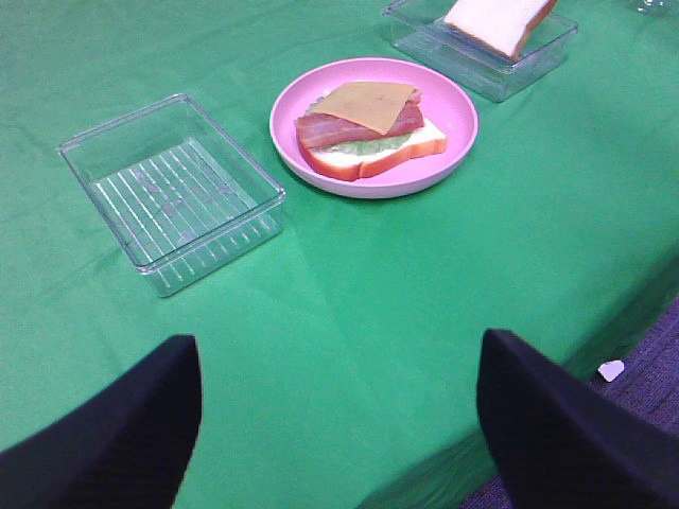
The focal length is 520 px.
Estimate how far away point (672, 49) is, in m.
0.657
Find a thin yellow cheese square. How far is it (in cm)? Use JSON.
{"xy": [373, 105], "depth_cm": 54.1}
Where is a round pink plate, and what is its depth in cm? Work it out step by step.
Location: (447, 105)
Opposite edges: (270, 127), (477, 127)
Size in the image = 477 - 270 = 207 px
Physical size ≈ 20.8 cm
Distance = focal length * physical size / size in the image = 520 * 20.8 / 207 = 52.3 cm
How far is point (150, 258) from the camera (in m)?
0.458
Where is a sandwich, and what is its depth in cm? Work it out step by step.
Location: (368, 126)
Opposite edges: (300, 150), (420, 108)
Size in the image = sqrt((420 - 300)^2 + (150 - 108)^2) = 127 px
Physical size ≈ 13.0 cm
Distance = focal length * physical size / size in the image = 520 * 13.0 / 127 = 53.2 cm
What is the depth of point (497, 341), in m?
0.109
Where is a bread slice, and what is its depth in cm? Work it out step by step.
Location: (425, 140)
Opposite edges: (310, 165), (446, 138)
Size in the image = sqrt((446 - 310)^2 + (165 - 138)^2) = 139 px
Physical size ≈ 13.8 cm
Distance = focal length * physical size / size in the image = 520 * 13.8 / 139 = 51.6 cm
